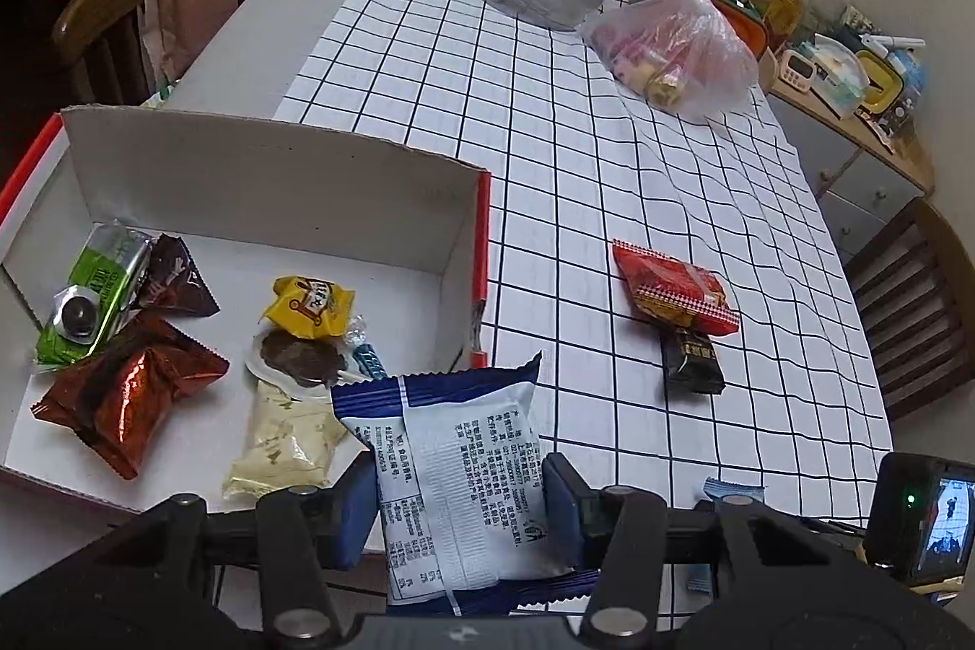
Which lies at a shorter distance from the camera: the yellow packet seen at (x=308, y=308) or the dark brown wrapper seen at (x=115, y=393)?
dark brown wrapper
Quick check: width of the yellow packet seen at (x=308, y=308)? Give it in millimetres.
46
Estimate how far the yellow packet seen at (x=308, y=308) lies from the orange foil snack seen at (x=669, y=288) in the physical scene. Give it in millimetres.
254
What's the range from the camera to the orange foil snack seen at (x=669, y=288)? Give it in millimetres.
378
